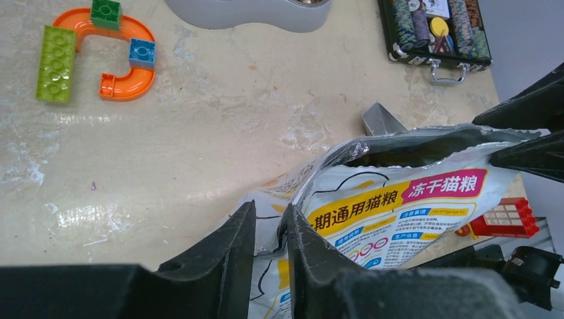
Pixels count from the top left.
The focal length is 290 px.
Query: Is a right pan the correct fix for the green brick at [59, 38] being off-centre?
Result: no
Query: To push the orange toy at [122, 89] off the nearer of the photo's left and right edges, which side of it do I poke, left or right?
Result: right
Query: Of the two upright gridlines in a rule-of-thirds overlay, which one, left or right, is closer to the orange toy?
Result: left
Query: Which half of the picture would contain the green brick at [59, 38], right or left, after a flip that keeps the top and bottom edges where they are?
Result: right
